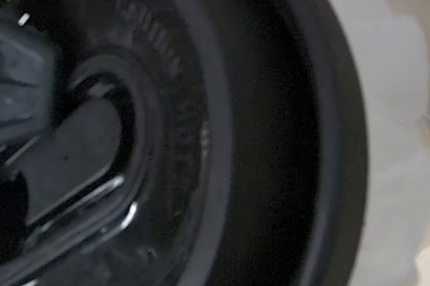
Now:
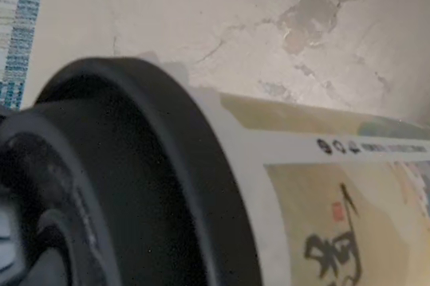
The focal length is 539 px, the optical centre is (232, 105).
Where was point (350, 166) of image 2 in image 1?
moved
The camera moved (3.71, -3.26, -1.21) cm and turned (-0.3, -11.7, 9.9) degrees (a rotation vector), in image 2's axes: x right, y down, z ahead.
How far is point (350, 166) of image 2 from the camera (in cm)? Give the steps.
Same point in image 1: it moved, so can't triangulate
Depth by eye ≈ 12.6 cm
